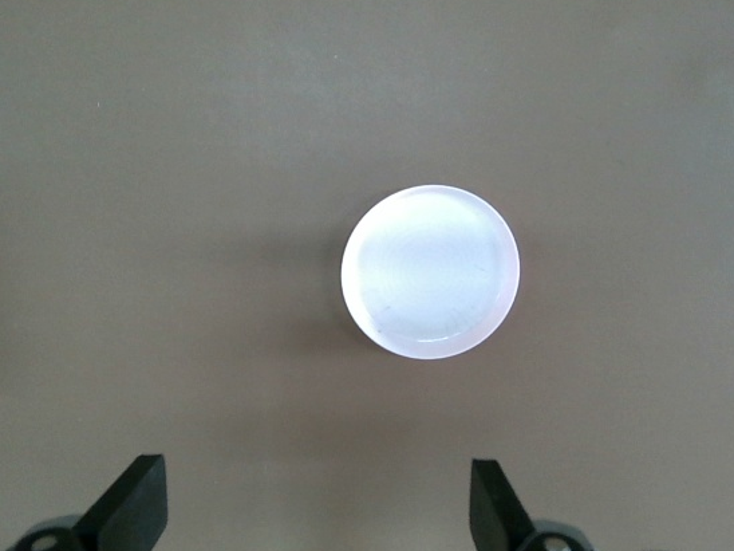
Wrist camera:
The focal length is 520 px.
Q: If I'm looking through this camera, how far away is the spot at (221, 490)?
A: The depth is 23.9 inches.
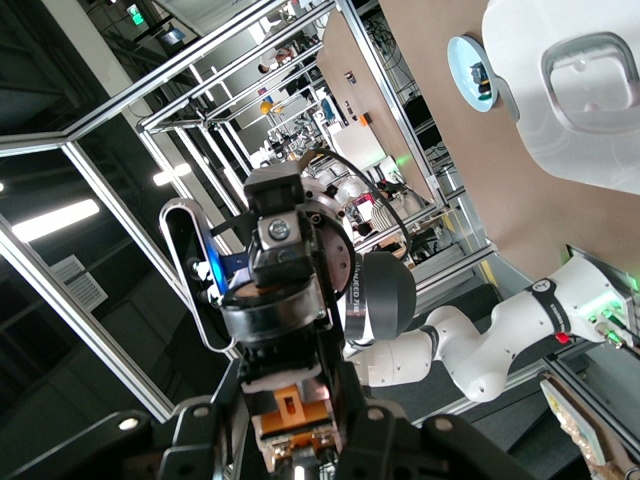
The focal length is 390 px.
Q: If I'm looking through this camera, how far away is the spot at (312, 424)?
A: The depth is 5.3 inches.
